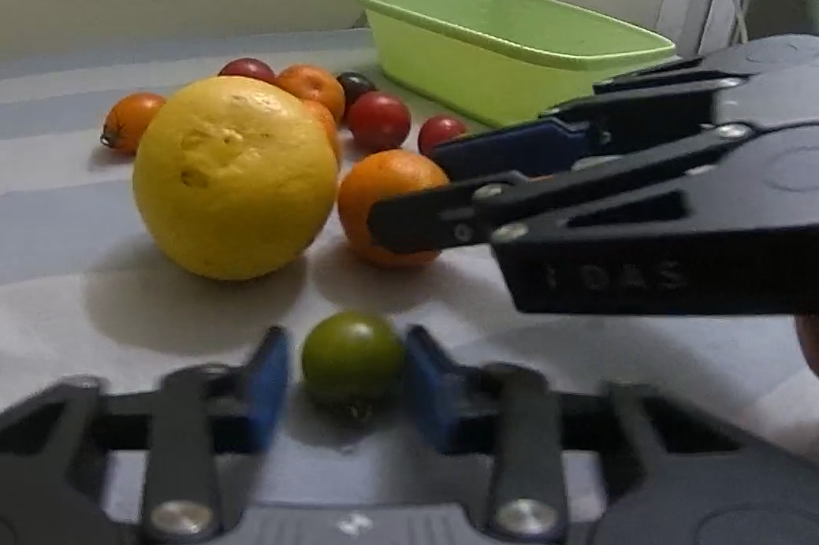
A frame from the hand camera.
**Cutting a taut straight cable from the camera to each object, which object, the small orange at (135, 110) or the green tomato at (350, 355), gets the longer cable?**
The small orange

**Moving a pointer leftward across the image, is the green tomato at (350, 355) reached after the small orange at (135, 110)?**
No

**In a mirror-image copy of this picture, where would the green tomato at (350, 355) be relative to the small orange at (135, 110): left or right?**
Left

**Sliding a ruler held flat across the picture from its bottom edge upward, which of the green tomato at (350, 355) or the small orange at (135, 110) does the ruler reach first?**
The green tomato

